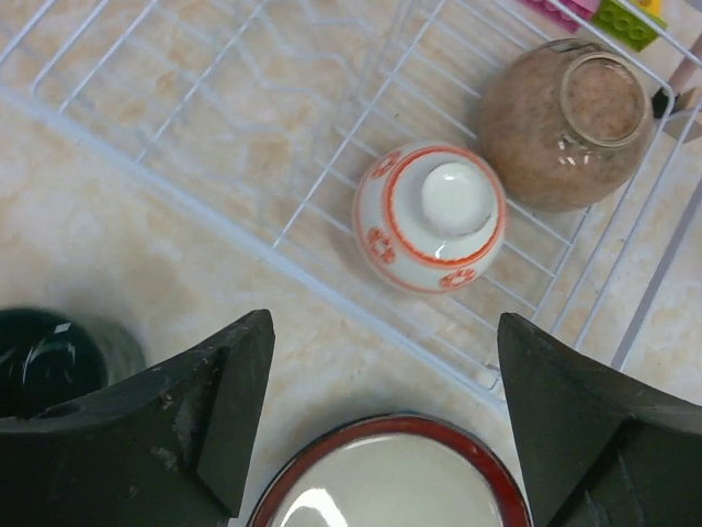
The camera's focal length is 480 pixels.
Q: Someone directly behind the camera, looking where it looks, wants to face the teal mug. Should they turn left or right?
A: Left.
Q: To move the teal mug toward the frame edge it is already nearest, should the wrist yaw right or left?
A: Right.
